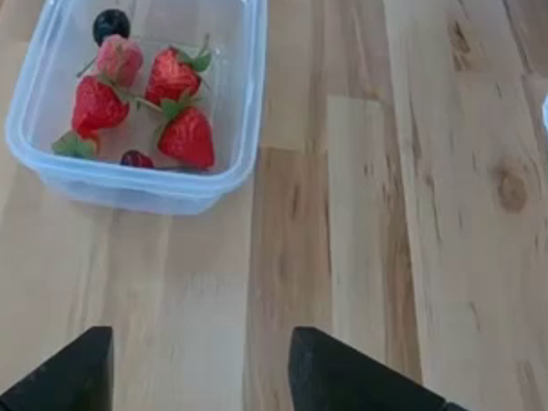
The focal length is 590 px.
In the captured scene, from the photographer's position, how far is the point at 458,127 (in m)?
0.392

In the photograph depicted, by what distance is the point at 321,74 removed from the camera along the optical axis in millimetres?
393

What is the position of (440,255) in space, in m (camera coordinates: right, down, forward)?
(0.087, 0.028, 0.336)

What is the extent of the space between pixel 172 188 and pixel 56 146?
0.259 ft

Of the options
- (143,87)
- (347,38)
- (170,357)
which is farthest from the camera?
(347,38)

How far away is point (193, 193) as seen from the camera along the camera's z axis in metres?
0.283

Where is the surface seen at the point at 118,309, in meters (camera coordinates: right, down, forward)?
(-0.076, 0.051, 0.276)

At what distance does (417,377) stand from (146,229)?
0.153m

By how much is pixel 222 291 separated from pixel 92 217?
7.9cm

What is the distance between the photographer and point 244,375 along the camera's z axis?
274 mm

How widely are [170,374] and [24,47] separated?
0.227 metres

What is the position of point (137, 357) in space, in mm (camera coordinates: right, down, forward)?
(-64, 72, 265)

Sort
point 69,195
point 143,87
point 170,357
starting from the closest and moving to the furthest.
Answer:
point 170,357 → point 69,195 → point 143,87

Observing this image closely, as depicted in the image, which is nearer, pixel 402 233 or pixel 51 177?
pixel 51 177

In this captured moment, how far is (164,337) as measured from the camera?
0.274 m

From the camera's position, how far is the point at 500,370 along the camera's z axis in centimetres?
30.7

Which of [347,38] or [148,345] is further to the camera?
[347,38]

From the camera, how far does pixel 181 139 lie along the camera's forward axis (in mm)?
322

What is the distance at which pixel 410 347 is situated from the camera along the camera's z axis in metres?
0.302

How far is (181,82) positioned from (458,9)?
0.227 meters

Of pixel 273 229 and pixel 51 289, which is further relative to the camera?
pixel 273 229

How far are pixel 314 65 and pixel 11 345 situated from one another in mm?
256

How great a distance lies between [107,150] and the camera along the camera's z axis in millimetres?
322
